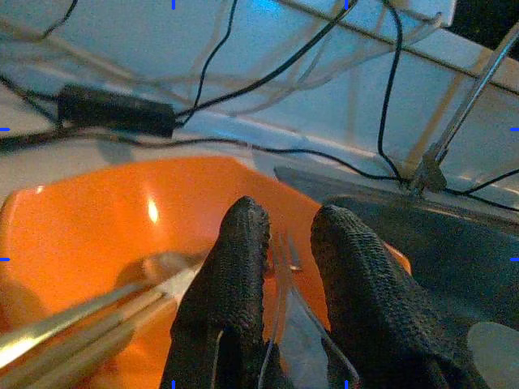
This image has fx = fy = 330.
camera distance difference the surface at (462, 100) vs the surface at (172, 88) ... 0.09 meters
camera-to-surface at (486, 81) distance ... 0.47 meters
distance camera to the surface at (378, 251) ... 0.07 meters
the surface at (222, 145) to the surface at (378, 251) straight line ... 0.41 meters
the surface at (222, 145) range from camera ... 0.47 meters
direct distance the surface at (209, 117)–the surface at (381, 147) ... 0.25 meters
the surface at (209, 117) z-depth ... 0.47 meters
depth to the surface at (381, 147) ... 0.47 meters
